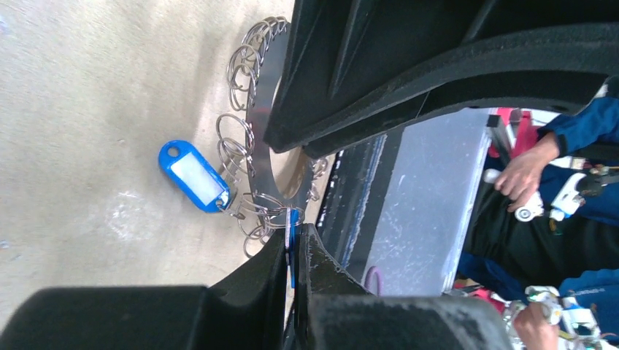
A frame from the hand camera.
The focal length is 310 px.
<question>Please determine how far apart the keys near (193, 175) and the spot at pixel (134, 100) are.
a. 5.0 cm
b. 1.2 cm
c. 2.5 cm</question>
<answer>a</answer>
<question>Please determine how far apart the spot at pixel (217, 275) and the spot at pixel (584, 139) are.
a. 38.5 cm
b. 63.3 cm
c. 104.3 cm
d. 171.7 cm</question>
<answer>c</answer>
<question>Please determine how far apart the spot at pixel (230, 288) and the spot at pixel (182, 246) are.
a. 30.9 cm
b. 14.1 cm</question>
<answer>b</answer>
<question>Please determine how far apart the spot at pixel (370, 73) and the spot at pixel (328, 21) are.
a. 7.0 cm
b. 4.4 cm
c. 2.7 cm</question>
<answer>c</answer>
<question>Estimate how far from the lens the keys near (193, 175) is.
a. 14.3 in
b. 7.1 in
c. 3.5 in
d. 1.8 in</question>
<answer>b</answer>
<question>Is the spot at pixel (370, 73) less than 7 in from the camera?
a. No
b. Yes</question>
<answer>b</answer>
